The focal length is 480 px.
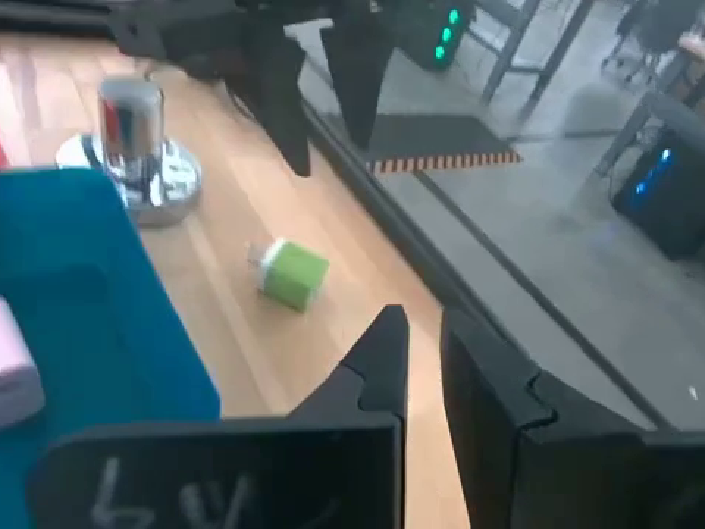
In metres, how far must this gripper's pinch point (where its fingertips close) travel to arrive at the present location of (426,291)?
0.279

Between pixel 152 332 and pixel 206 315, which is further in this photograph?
pixel 206 315

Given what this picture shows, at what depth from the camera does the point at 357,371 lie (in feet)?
0.244

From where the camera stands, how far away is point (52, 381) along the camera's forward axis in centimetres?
25.7

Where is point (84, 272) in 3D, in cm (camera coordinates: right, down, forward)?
(-16.7, 0.5, 31.0)

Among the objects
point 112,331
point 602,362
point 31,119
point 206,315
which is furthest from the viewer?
point 602,362

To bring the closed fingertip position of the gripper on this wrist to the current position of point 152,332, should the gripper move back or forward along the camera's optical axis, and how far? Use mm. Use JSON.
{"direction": "forward", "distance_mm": 147}

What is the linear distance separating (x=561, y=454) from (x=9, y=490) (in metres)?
0.253

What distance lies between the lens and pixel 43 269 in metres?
0.304

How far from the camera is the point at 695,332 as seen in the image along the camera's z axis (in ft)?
6.528

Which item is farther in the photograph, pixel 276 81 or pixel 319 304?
pixel 319 304

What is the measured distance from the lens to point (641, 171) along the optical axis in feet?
8.231

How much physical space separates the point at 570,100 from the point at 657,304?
6.189ft

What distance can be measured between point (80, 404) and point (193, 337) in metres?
0.068

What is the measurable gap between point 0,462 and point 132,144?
0.209 meters

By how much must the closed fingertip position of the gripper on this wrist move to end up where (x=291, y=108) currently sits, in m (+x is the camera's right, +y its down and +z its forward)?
(-0.050, -0.101, 0.147)

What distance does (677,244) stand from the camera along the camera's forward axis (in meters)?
2.346

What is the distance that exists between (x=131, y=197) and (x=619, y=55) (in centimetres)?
363.2

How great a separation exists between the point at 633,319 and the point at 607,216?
0.802 m

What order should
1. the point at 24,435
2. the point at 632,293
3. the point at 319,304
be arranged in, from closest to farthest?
the point at 24,435, the point at 319,304, the point at 632,293

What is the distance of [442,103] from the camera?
2.970 meters

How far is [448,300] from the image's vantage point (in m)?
0.372

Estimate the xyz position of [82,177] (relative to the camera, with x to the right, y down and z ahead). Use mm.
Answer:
(-152, -50, 281)

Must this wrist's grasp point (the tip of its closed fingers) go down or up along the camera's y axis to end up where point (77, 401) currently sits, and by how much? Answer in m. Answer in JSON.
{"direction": "down", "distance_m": 0.052}

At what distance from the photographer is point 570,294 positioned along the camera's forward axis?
6.358 ft

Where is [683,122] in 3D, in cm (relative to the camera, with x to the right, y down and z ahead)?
(168.2, -72.0, 228.4)

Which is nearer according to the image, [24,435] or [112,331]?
[24,435]
